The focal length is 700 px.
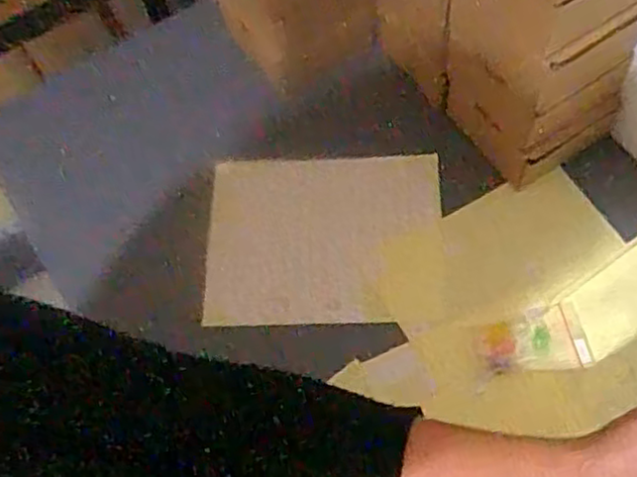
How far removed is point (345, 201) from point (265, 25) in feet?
0.584

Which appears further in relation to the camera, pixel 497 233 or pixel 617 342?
pixel 497 233

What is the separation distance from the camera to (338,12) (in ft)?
2.030

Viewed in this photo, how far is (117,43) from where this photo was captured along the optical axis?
0.689 m

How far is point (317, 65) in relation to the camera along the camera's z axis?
2.166 ft

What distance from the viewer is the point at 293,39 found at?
2.127 ft

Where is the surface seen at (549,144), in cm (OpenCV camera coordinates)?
(19.1, -7.7, 57.2)

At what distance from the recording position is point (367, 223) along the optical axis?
0.610 metres

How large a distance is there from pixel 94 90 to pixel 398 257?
13.85 inches

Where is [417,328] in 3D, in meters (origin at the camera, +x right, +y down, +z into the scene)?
(0.081, 0.073, 0.568)

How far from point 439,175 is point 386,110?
0.297 feet

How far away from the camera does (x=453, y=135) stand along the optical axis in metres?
0.648

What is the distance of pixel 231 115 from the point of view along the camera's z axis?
0.715 meters

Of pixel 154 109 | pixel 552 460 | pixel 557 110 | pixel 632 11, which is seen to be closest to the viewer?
pixel 552 460

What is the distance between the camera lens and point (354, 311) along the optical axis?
582 mm

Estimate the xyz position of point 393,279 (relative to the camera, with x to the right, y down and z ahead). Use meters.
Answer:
(0.064, 0.035, 0.589)

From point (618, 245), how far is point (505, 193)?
105 millimetres

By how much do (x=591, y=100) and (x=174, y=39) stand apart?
38.7cm

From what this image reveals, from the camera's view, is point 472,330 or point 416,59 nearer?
point 472,330

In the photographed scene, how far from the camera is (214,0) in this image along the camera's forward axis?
0.648m

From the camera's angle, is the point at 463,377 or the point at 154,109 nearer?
the point at 463,377

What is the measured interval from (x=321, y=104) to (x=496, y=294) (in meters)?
0.252

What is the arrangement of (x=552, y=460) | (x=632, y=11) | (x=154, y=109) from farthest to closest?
1. (x=154, y=109)
2. (x=632, y=11)
3. (x=552, y=460)
